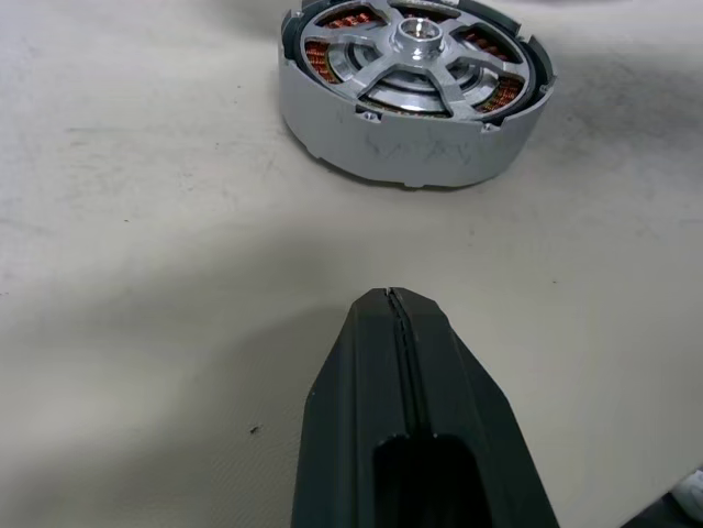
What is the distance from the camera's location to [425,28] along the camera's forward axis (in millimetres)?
152

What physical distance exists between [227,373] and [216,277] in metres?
0.027

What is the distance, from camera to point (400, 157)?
0.433 feet

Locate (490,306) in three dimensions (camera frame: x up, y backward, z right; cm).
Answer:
(-1.2, -11.8, 3.7)

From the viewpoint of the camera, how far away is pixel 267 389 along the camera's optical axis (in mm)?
97

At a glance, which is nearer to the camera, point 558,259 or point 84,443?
point 84,443

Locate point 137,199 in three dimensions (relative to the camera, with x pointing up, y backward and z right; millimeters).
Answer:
(19, -130, -64)

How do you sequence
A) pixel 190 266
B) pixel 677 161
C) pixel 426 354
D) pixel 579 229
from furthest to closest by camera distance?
pixel 677 161
pixel 579 229
pixel 190 266
pixel 426 354

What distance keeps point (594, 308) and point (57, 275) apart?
14.4cm

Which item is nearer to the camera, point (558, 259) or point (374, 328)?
point (374, 328)

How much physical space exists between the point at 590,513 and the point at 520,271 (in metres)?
0.062

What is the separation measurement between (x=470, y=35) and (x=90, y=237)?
0.149 meters

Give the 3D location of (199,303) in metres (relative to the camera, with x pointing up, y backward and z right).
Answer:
(-0.010, -0.110, -0.038)

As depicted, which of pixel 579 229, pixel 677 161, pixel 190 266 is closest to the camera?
pixel 190 266

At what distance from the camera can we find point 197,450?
0.089 m

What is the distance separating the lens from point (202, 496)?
84 millimetres

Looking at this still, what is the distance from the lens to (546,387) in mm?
105

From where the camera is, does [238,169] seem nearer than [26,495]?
No

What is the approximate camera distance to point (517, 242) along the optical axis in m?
0.134

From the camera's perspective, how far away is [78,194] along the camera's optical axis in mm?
129

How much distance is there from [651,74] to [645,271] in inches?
5.33

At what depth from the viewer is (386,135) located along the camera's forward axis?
0.414 ft

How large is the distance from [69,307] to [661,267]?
0.168 m
